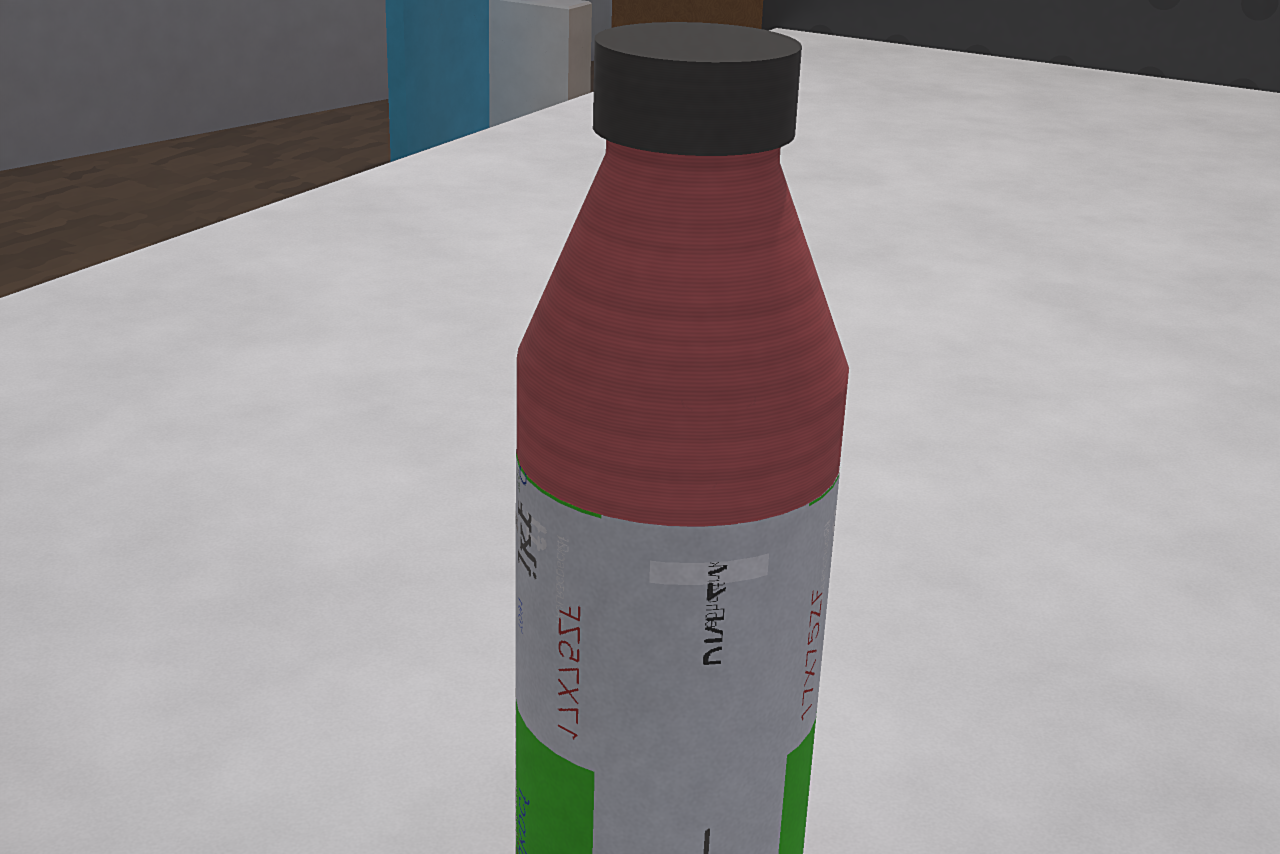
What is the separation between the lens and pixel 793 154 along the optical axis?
81.2 cm

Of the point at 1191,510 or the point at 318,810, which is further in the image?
the point at 1191,510

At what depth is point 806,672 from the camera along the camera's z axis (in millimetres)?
254

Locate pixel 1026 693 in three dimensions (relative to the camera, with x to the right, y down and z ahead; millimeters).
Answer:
(90, 62, 366)

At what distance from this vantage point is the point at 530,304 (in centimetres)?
59.4

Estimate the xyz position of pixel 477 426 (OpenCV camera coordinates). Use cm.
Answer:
(-5.1, 0.0, 49.1)

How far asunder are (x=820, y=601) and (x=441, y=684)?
0.136m

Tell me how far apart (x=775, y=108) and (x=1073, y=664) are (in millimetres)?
206

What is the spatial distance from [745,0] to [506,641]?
238.1cm

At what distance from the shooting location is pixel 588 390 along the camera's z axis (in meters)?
0.227

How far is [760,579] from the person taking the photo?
23.7 cm

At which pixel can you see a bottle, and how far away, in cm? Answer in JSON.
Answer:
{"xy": [677, 469], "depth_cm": 22.6}

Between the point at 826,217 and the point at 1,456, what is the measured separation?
38.4cm

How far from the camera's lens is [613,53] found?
21.8cm

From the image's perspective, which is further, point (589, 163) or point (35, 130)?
point (35, 130)

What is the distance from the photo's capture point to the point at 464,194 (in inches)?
28.54

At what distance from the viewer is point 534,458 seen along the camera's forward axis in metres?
0.240

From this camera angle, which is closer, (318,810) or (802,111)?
(318,810)
